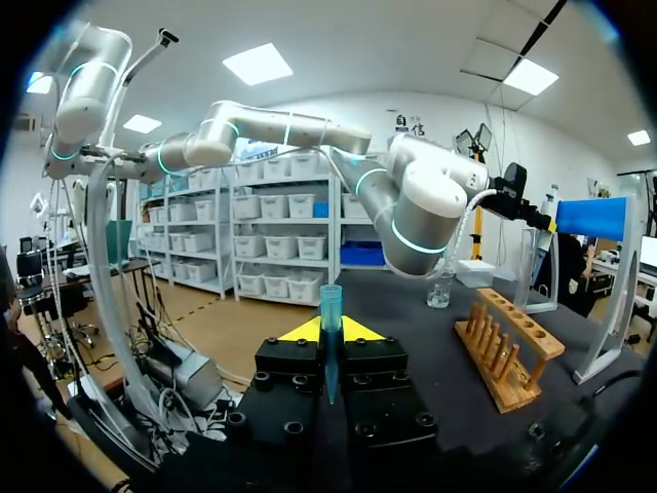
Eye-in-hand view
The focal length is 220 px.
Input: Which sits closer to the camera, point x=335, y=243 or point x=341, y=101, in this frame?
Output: point x=335, y=243
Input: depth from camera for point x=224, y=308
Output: 6.8 ft
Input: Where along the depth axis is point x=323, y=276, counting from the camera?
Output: 7.6 ft
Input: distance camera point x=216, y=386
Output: 2.5 ft
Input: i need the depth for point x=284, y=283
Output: 7.0 ft
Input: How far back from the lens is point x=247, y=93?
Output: 7.4 ft
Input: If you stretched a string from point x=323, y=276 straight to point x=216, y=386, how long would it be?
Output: 5.4 ft
